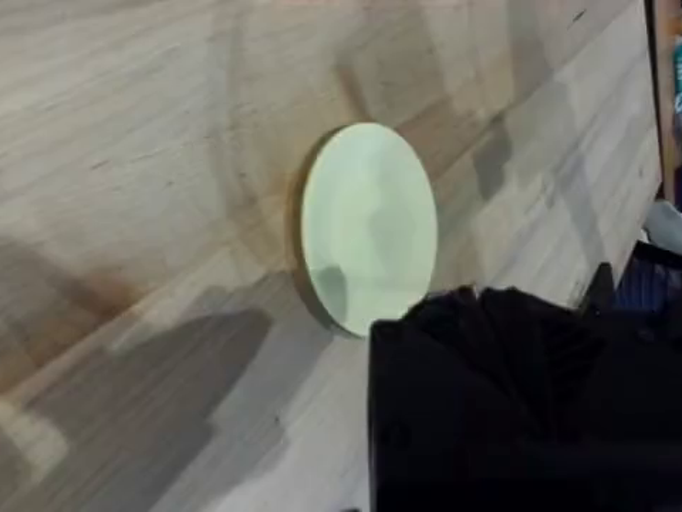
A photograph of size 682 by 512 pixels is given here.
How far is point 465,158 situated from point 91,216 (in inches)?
10.45

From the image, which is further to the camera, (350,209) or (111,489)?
(350,209)

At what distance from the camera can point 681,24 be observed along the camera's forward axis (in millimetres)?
1880

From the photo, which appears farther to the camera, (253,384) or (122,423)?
(253,384)

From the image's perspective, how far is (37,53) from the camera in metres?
0.167

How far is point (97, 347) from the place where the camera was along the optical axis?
0.584ft

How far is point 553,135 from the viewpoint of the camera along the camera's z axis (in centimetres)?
50.2

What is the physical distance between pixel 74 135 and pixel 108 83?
0.023m

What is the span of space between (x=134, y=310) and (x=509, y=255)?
321 millimetres

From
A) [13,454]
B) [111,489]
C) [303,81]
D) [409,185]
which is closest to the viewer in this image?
[13,454]

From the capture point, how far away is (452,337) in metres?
0.156

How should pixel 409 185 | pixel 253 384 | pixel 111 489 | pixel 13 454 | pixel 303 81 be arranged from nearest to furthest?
pixel 13 454, pixel 111 489, pixel 253 384, pixel 303 81, pixel 409 185

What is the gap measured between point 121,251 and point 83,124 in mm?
44

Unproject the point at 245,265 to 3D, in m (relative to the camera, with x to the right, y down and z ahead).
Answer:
(-0.041, 0.004, 0.224)

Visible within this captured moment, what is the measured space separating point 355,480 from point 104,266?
177 millimetres

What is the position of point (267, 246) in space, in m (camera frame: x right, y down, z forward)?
(-0.033, -0.004, 0.234)

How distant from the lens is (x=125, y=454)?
0.185 metres

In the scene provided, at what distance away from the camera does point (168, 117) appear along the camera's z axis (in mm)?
199

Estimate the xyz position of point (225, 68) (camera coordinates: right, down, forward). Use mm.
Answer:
(-48, -78, 218)

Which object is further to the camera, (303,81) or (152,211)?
(303,81)

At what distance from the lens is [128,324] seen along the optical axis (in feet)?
0.611

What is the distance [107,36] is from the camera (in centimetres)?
18.3

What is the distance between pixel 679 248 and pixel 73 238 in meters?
1.528
